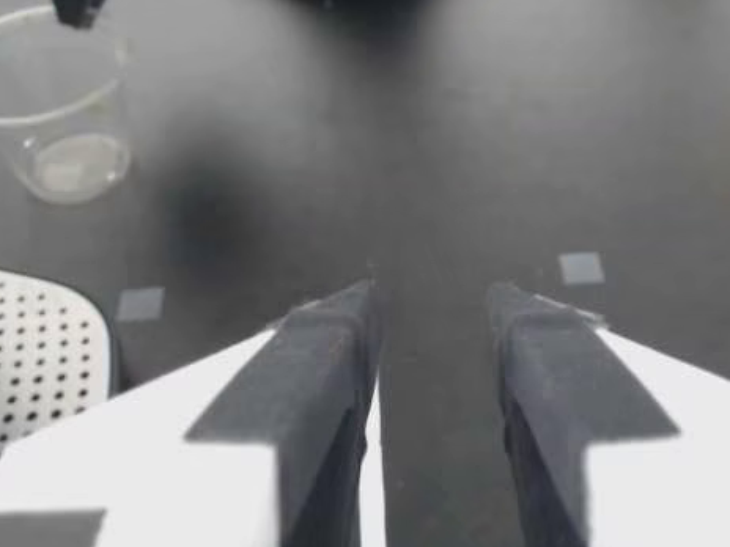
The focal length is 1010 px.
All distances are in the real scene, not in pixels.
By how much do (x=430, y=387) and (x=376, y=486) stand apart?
0.169 feet

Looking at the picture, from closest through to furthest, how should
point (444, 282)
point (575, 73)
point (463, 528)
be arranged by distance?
point (463, 528)
point (444, 282)
point (575, 73)

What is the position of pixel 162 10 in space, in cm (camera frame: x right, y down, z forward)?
(-12.3, -16.1, 62.2)

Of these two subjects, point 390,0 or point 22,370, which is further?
point 390,0

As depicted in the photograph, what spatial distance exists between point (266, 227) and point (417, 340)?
103 millimetres

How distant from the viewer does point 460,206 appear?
50.0 cm

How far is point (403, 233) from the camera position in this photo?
0.491 metres

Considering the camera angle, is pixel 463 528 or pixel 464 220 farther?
pixel 464 220

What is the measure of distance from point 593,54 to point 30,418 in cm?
35.7

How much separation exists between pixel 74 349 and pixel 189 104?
0.188m

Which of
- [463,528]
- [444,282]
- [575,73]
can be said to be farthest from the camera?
[575,73]

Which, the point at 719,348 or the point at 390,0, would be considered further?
the point at 390,0

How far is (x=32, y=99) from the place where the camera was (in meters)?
0.547

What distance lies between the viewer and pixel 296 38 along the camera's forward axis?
595 millimetres

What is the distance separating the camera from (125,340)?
0.464 meters

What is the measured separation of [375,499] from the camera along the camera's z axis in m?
0.402

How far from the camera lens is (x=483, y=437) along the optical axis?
415 mm

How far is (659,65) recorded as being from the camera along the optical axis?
55.6 cm

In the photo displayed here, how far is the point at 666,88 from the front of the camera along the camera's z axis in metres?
0.544

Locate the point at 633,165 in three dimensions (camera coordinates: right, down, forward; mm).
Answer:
(138, -56, 508)

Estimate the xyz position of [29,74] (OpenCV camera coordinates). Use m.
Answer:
(-0.175, -0.104, 0.538)

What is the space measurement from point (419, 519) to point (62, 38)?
311 mm

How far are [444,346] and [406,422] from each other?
42mm
